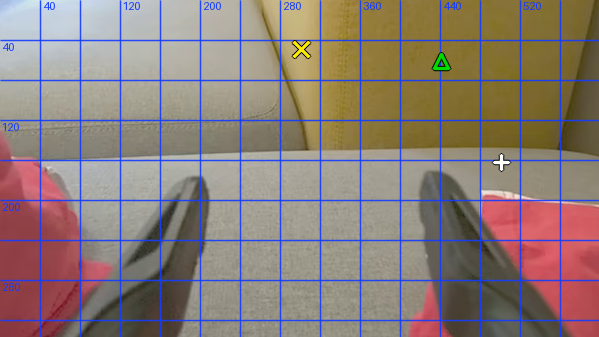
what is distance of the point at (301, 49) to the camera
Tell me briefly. The depth is 68.9 centimeters.
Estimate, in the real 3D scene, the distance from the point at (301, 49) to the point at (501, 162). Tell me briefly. Close to 32.2 centimeters.
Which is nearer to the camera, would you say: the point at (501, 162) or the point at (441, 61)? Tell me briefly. I'd say the point at (501, 162).
